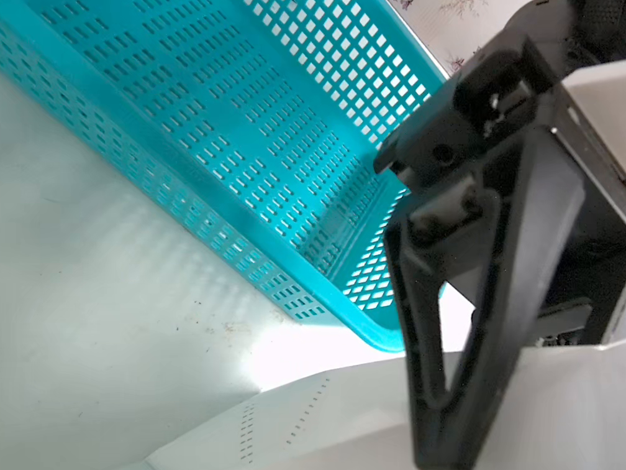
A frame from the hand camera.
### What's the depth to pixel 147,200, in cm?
From where the picture was taken, pixel 147,200 is about 32.5 centimetres away.

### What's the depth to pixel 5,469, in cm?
From where the picture was taken, pixel 5,469 is about 23.9 centimetres away.

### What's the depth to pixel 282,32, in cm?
From where the picture was taken, pixel 282,32 is about 42.5 centimetres away.

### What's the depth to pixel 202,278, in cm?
From where the picture was taken, pixel 202,278 is about 32.2 centimetres away.

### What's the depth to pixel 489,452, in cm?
From where the picture was taken, pixel 489,452 is about 9.1 centimetres away.

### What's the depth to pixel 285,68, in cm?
From where the picture was taken, pixel 285,68 is about 43.4 centimetres away.

